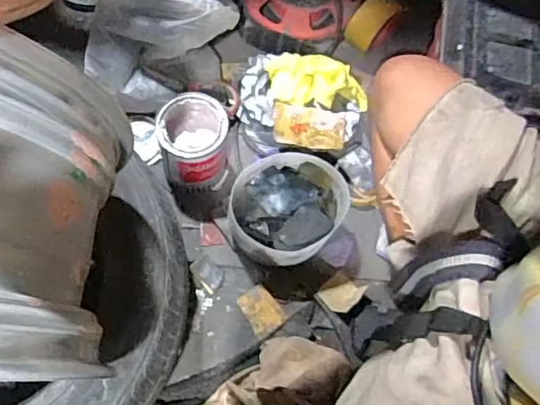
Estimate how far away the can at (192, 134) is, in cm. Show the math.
Endpoints: (192, 92), (192, 188)
True size ≈ 15.1 cm
Size in pixels = 188 − 92 = 96 px
Focal length ≈ 540 px
Distance from the camera = focal length × true size / size in pixels = 540 × 15.1 / 96 = 84.9 cm
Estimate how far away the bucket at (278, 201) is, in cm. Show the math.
Endpoints: (227, 206), (350, 205)
True size ≈ 18.8 cm
Size in pixels = √((350 − 227)² + (206 − 205)²) = 123 px
Distance from the camera = focal length × true size / size in pixels = 540 × 18.8 / 123 = 82.5 cm
